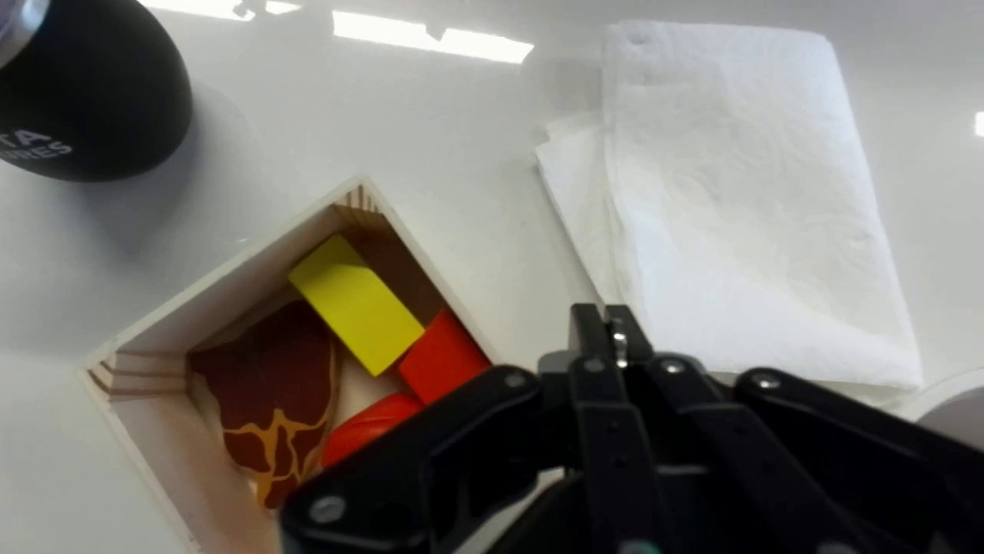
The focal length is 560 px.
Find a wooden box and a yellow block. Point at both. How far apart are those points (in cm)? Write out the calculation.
Wooden box: pixel (138, 379), depth ≈ 22.7 cm
Yellow block: pixel (370, 320), depth ≈ 24.4 cm
Difference in the image plane ≈ 9.2 cm
Depth difference = 24.4 - 22.7 = 1.7 cm
Total distance = √(difference in the image plane² + depth difference²) = √(9.2² + 1.7²) = 9.4 cm
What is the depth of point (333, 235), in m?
0.249
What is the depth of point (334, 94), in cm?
29.2
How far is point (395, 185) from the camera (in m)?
0.285
